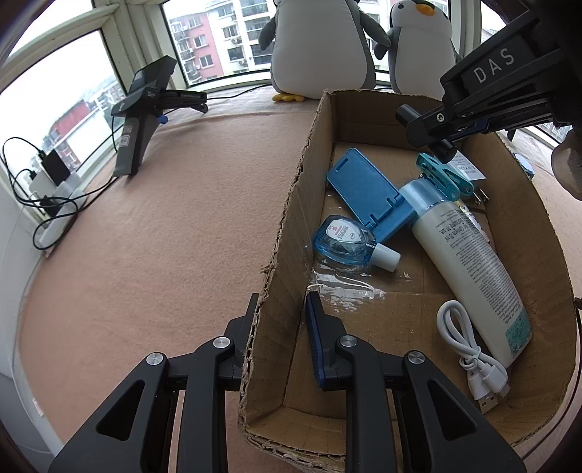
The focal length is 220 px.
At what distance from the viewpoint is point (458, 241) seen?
11.7 centimetres

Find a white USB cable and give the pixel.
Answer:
(469, 349)

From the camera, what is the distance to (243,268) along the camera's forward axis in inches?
6.36

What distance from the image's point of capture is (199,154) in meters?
0.27

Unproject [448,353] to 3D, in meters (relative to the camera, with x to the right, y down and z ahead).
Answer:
(0.107, 0.083, 0.103)

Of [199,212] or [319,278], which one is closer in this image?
[319,278]

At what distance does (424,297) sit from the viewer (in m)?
0.13

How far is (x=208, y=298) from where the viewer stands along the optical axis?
0.494 ft

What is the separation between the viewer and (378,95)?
0.535ft

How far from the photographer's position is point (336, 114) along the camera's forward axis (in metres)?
0.19

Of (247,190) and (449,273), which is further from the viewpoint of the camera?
(247,190)

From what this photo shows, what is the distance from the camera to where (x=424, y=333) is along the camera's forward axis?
117 mm

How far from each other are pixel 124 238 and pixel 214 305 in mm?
156

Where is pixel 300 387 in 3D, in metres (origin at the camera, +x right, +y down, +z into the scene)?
(0.005, 0.095, 0.109)

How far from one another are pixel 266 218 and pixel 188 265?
0.08 metres

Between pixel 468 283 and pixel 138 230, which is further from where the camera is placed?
pixel 138 230

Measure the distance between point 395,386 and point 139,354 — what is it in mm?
188

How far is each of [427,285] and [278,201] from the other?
0.14 meters
